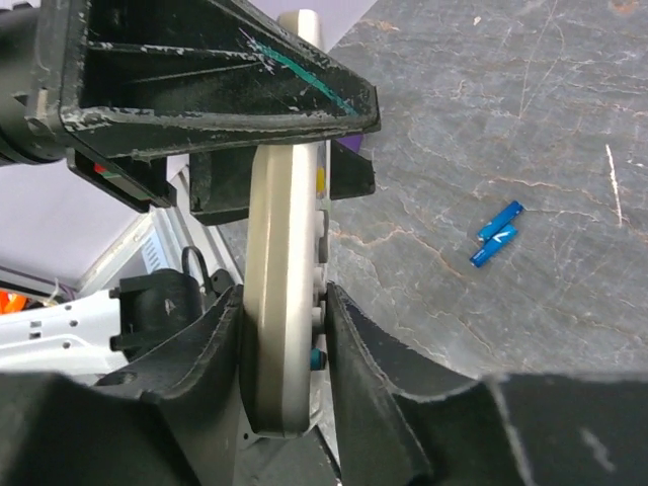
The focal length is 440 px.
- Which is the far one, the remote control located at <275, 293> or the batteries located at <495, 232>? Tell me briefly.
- The batteries is the more distant one.
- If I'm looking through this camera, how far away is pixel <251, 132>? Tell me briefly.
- Approximately 116mm.
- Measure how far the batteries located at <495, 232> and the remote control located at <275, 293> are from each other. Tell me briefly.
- Straight line: 297mm.
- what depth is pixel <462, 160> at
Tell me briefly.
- Somewhere near 418mm.
